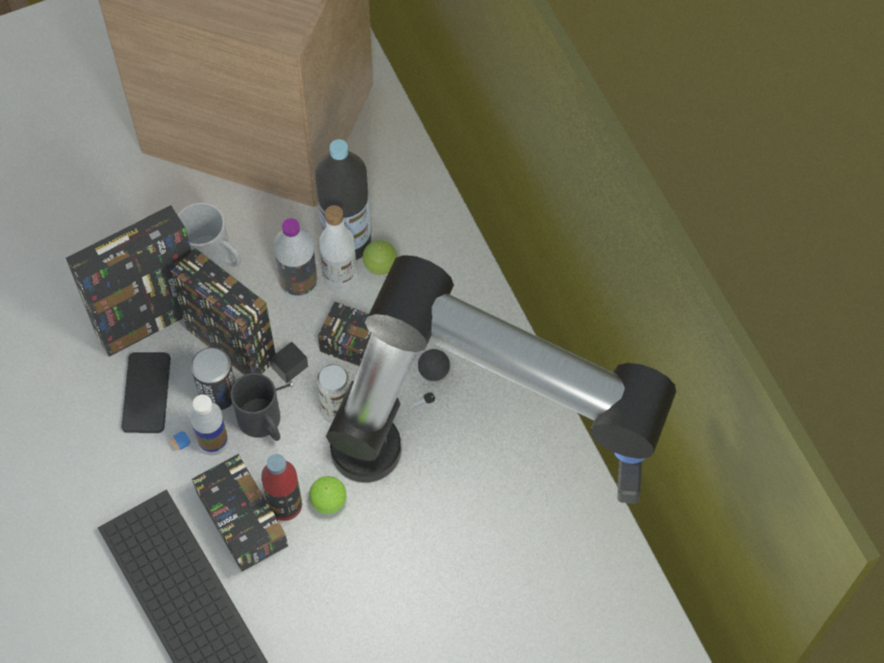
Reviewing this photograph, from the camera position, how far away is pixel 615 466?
3139mm

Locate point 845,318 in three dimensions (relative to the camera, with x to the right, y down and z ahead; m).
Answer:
(0.942, -0.029, 3.889)

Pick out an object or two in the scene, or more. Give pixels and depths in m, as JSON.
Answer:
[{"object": "ball", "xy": [433, 364], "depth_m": 2.866}, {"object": "bottle", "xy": [295, 261], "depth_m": 2.858}]

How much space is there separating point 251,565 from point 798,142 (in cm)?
199.9

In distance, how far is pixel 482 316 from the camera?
89.91 inches

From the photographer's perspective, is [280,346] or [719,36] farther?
[719,36]

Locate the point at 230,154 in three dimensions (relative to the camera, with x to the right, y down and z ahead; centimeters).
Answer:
(-38.3, -32.0, 300.7)

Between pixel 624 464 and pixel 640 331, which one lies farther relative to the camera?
pixel 640 331

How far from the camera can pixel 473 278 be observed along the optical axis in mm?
3005

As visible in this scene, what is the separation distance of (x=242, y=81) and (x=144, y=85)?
0.22 metres

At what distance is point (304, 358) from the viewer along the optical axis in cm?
288.6

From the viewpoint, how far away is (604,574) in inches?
108.40

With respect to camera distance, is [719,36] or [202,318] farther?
[719,36]

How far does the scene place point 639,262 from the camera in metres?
2.56

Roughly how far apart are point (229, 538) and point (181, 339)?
1.357ft

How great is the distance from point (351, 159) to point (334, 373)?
1.181 ft

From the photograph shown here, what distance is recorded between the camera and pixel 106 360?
292.6 cm

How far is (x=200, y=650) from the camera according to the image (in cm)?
267.7
